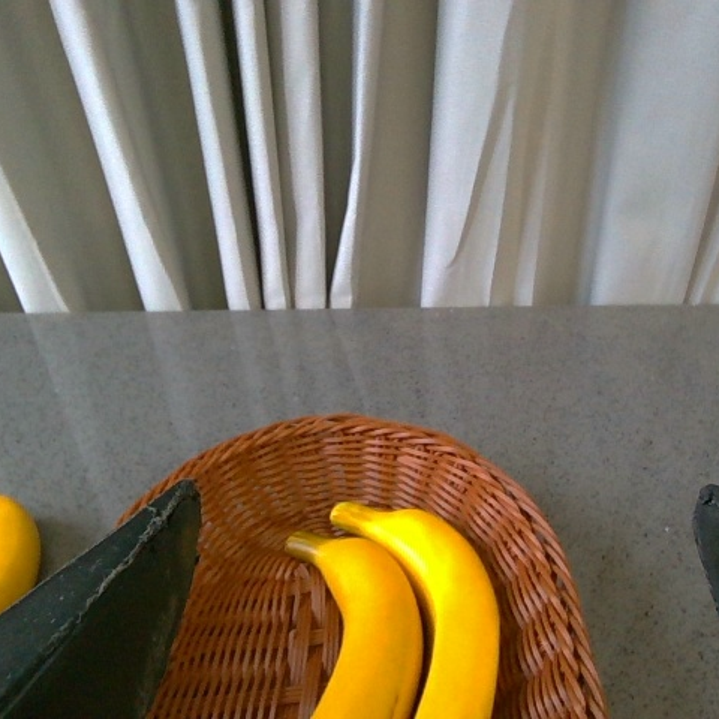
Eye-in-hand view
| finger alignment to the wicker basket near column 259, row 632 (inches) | left by 3, down by 9 |
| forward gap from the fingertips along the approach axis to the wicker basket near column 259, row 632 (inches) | 5 |
